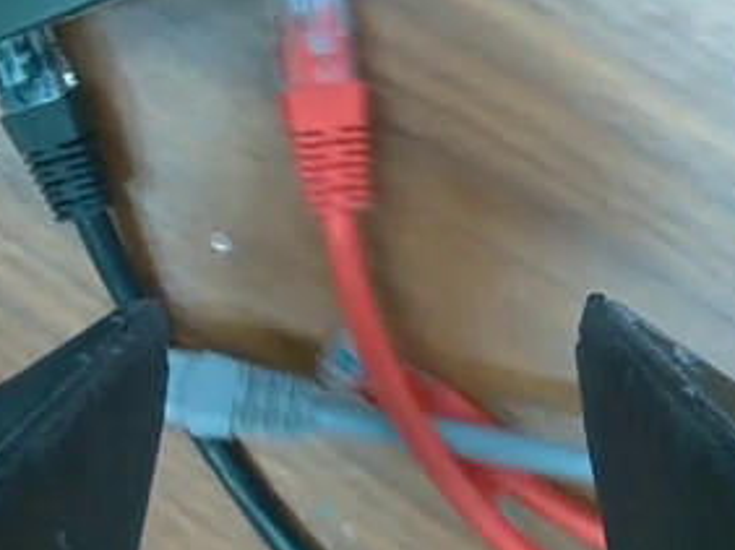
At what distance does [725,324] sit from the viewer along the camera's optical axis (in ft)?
0.631

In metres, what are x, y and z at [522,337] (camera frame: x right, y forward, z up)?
(0.030, 0.197, -0.012)

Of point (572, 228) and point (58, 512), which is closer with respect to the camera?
point (58, 512)

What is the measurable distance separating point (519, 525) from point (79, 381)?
0.404ft

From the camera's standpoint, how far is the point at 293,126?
0.564 ft

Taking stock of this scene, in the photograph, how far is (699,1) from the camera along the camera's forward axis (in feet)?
0.570

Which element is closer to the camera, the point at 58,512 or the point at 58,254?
the point at 58,512

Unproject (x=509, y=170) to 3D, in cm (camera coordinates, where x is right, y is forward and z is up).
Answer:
(2.6, 18.7, 1.9)

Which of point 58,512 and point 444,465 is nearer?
point 58,512

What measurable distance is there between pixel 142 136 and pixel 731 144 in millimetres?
108

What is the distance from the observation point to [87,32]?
0.609 ft

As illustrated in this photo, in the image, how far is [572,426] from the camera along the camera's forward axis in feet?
0.664

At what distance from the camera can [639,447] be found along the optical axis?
0.117 metres

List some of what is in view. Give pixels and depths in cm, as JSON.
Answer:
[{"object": "black plug", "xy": [45, 118], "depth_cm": 17.6}, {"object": "red plug", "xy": [319, 66], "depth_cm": 17.0}, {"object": "grey plug", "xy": [228, 397], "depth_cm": 18.6}]

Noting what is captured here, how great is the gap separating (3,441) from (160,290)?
10.8cm

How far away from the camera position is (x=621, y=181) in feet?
0.608

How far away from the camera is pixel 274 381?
0.617ft

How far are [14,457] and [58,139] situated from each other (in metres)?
0.097
